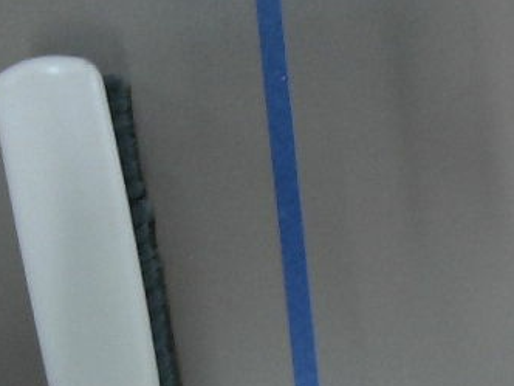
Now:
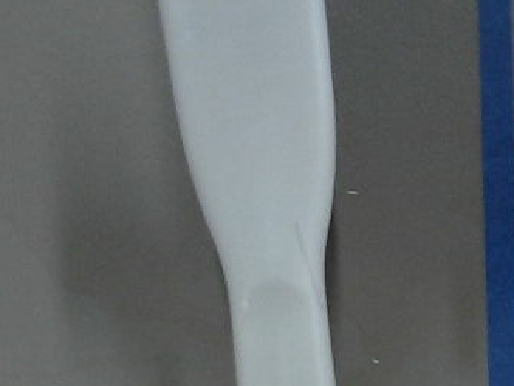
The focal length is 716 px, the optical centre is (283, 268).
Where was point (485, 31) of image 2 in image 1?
[290, 287]
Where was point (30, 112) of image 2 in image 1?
out of view
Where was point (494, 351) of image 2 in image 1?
out of view
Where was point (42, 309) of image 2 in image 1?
out of view
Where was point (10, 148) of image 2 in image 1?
out of view
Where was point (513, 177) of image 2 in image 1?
out of view
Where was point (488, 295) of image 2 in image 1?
out of view
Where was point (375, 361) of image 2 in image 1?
out of view
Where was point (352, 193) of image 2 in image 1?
out of view
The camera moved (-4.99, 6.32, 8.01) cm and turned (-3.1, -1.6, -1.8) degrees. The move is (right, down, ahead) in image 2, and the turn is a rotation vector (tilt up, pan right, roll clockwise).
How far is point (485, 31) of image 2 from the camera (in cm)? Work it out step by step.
Same point in image 1: (290, 287)
Lens distortion: small
With the camera's turn undone = (290, 287) rotated by (3.1, 1.6, 1.8) degrees = (310, 249)
Disparity in y = 249 − 31 = 218 px
Pixels from centre = 249 − 268 = -19 px
Depth = (focal length × move down − pixels from centre × move ahead) / disparity = (716 × 6.32 − (-19) × 8.01) / 218 = (4525.12 − (-152.19)) / 218 = 4677.31 / 218 = 21.5 cm
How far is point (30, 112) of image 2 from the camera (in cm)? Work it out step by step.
Same point in image 1: out of view, so can't triangulate
Estimated depth ≈ 22.5 cm
